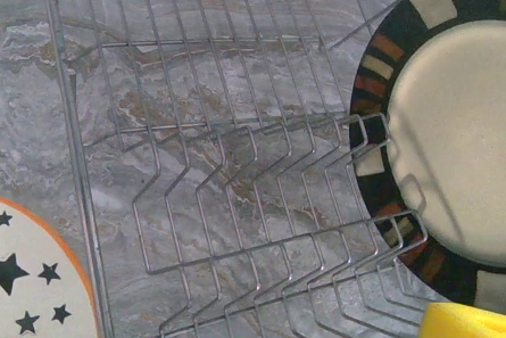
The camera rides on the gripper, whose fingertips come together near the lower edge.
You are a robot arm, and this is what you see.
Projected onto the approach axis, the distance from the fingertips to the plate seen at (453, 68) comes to 10 in.
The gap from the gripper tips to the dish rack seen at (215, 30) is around 15 in.
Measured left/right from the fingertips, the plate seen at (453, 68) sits 7 in right.
